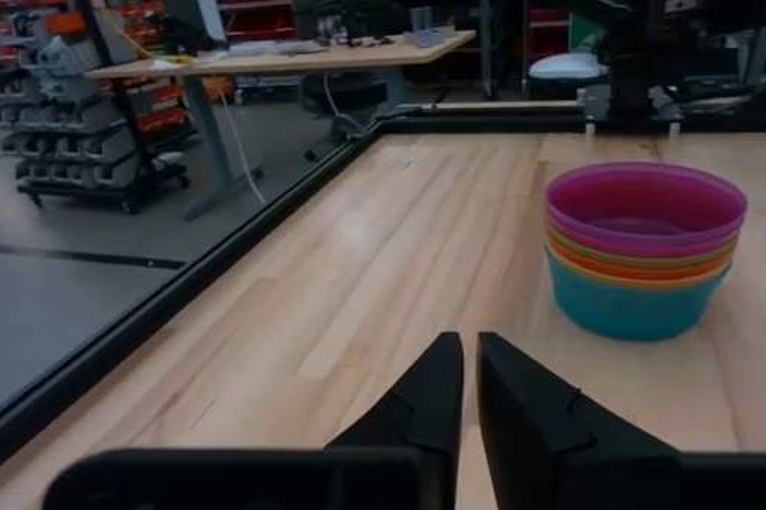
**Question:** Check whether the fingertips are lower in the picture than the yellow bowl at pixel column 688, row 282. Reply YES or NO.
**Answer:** YES

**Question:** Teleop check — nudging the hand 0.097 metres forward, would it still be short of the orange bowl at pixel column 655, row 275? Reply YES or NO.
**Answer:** YES

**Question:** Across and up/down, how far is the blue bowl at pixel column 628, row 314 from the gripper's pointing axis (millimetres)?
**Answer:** Right 110 millimetres, then down 69 millimetres

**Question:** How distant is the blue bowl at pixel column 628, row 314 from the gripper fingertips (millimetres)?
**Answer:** 219 millimetres

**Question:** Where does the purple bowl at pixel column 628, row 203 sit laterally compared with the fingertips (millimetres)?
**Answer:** Right 133 millimetres

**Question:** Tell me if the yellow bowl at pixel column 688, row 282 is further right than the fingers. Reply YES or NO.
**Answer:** YES

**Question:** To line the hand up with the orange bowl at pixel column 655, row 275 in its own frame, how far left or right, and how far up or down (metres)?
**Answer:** Right 0.12 metres, then down 0.04 metres

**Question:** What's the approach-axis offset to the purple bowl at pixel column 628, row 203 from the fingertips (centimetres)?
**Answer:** 26 centimetres

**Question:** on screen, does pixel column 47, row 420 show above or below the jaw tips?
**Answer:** Below

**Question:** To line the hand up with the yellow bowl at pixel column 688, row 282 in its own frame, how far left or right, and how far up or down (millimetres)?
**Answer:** Right 136 millimetres, then down 44 millimetres

